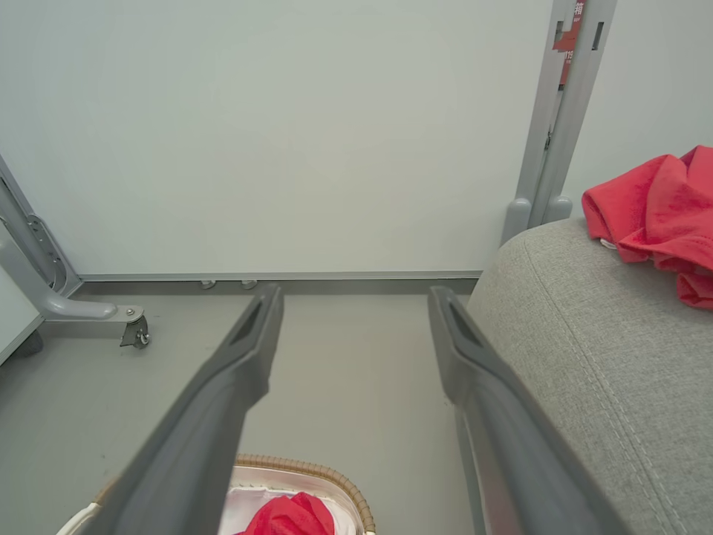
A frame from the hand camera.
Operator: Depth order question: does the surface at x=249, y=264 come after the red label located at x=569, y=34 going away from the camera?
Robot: yes
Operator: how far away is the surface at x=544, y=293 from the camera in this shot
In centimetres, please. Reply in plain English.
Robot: Looking through the camera, the surface at x=544, y=293 is about 31.0 cm away.
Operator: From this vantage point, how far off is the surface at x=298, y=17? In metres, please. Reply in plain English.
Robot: The camera sees the surface at x=298, y=17 at a depth of 0.499 m.
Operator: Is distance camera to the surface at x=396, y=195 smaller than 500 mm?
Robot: no
